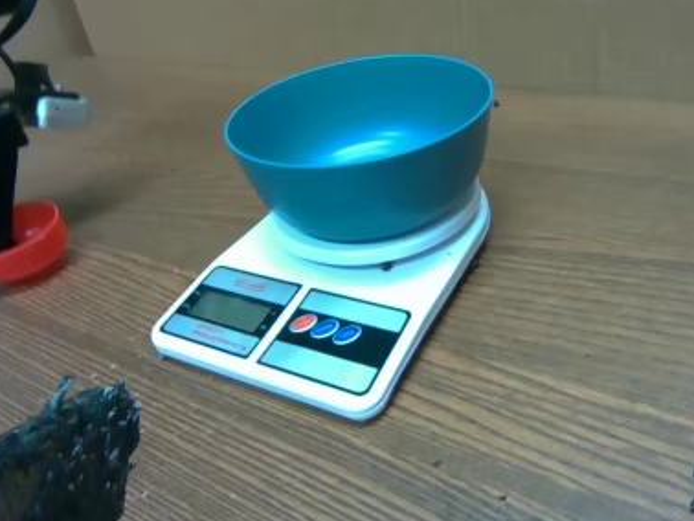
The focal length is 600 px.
Centering the tool tip on the white scale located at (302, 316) calls for a sideways translation of 0.074 m left.
I need to move sideways to line up with the bowl located at (355, 140), and the move is 0.060 m left.
Measured at the fingertips, my distance to the scoop located at (17, 263) is 0.428 m.
Projected onto the approach axis, the distance from the fingertips to the bowl located at (355, 140) comes to 0.359 m.
